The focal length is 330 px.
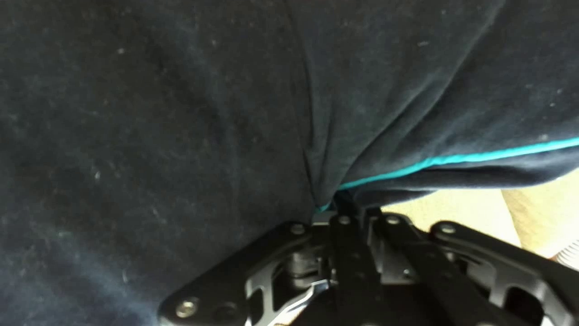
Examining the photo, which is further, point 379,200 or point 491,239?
point 379,200

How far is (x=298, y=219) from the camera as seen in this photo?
14.8cm

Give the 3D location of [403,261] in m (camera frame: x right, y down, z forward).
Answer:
(0.035, 0.031, 0.105)

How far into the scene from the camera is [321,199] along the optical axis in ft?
0.48

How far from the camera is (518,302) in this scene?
101 millimetres

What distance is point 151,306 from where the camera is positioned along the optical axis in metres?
0.14

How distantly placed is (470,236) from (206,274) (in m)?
0.09

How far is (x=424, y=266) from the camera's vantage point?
0.09 metres

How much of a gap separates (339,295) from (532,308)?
63 millimetres

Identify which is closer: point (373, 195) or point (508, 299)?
point (508, 299)

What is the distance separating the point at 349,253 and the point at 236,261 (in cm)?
3.5

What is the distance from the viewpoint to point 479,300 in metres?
0.08

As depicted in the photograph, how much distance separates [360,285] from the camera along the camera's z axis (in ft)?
0.28

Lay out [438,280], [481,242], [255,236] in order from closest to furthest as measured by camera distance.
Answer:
[438,280], [481,242], [255,236]

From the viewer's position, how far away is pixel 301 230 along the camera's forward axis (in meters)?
0.12

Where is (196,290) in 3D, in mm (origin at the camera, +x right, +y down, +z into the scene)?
(-26, 34, 90)

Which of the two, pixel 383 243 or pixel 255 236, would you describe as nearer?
pixel 383 243

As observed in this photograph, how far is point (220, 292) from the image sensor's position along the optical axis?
0.09 metres

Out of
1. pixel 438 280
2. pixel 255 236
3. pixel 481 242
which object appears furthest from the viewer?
pixel 255 236

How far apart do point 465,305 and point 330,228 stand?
5.5cm

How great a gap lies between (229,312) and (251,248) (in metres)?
0.03

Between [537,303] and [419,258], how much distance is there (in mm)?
37

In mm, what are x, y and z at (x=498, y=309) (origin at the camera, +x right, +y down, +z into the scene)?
(47, 33, 76)
